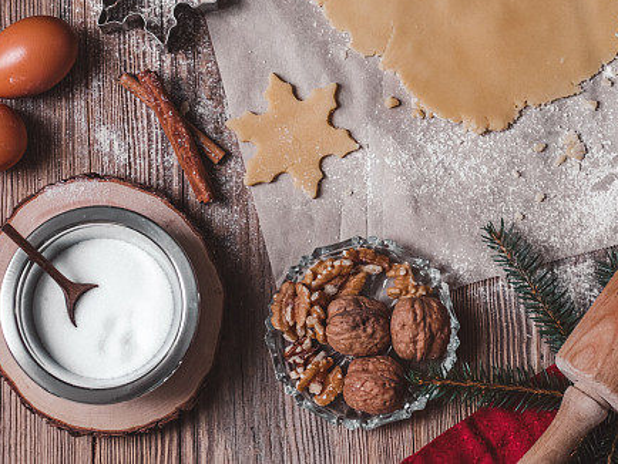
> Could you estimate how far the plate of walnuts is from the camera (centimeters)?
67.3 cm
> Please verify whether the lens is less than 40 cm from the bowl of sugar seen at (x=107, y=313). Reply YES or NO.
NO
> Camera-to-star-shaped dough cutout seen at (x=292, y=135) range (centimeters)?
71.5 cm
